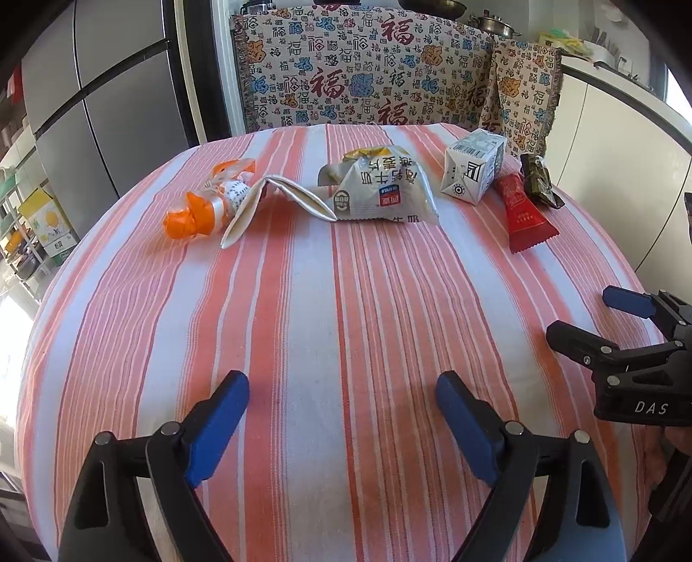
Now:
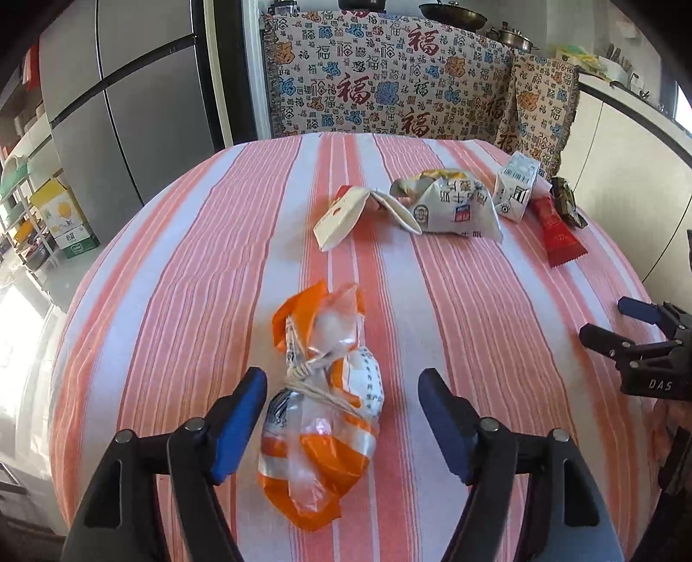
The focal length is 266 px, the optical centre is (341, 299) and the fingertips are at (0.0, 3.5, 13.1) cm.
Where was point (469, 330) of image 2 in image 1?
[379, 333]
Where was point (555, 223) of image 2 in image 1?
[518, 201]
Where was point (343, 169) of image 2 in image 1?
[282, 161]
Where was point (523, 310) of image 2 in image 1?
[465, 307]
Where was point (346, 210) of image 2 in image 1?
[246, 202]
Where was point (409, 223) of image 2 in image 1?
[321, 211]
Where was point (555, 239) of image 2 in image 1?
[518, 220]
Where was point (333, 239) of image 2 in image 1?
[233, 235]
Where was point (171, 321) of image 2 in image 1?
[100, 325]
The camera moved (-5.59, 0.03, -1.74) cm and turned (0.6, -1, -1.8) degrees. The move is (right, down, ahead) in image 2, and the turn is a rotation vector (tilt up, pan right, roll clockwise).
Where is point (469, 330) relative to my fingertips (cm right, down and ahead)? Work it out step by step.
Match in image 1: (379, 333)
Lens distortion: too large to triangulate
Depth by eye ≈ 14.6 cm
Right of the camera ≈ 7.6 cm
Down from the camera ≈ 1.8 cm
Offset = (right, down, depth) − fingertips = (7.6, 1.8, 14.6) − (0.0, 3.5, 13.1) = (7.6, -1.7, 1.5) cm
Between the fingers? no
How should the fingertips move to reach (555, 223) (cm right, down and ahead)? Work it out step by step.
Match in image 1: (518, 201)
Lens distortion: too large to triangulate
Depth by eye ≈ 19.0 cm
Right of the camera ≈ 20.8 cm
Down from the camera ≈ -7.4 cm
Offset = (right, down, depth) − fingertips = (20.8, -7.4, 19.0) − (0.0, 3.5, 13.1) = (20.8, -10.9, 5.9) cm
Between the fingers? no
